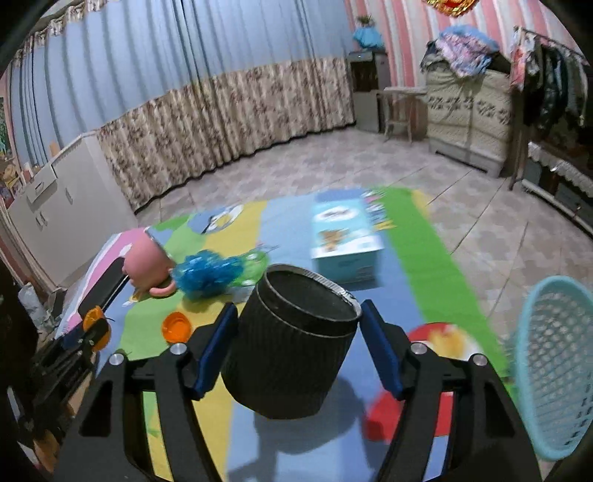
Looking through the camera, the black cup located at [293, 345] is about 88 mm away.
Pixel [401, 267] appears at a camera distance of 256 mm.
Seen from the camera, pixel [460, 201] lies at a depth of 1116 mm.
